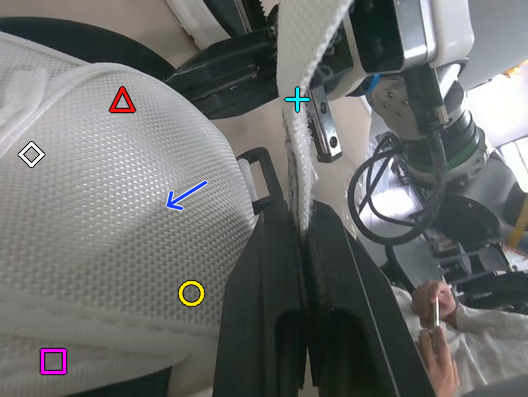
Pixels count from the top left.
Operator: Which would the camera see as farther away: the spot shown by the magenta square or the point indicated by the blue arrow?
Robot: The point indicated by the blue arrow
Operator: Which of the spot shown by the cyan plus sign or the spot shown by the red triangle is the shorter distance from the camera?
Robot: The spot shown by the cyan plus sign
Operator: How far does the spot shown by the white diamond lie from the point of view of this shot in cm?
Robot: About 7.0 centimeters
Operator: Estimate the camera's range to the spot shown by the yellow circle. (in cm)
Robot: About 7.4 centimeters
